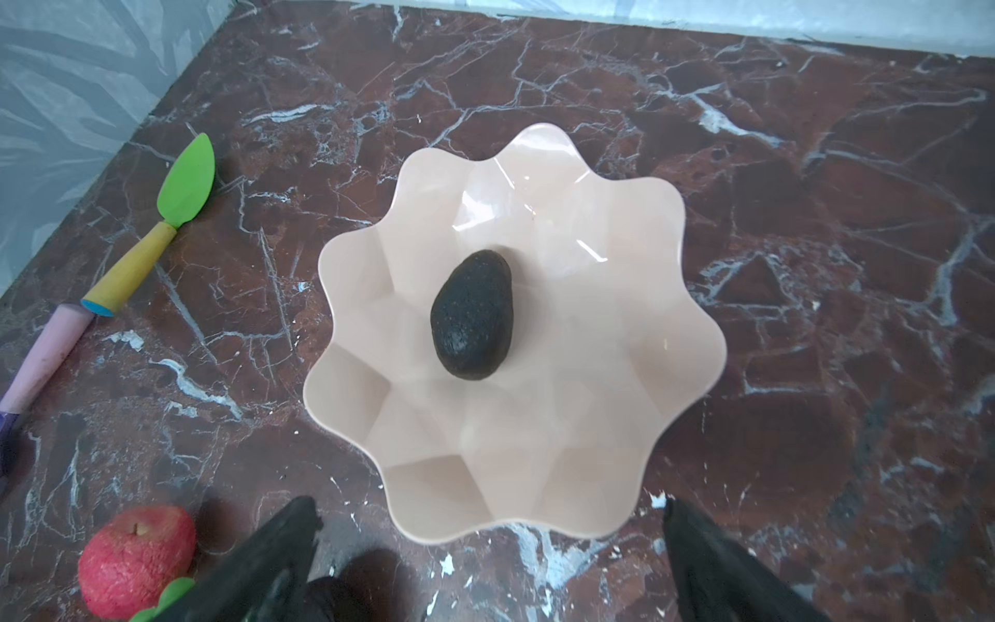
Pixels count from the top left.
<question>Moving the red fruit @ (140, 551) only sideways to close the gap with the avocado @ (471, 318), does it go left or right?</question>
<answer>right</answer>
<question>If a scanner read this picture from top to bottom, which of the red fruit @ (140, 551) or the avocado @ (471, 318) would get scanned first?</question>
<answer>the avocado</answer>
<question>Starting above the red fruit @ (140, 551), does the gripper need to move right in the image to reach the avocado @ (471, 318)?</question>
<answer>yes</answer>
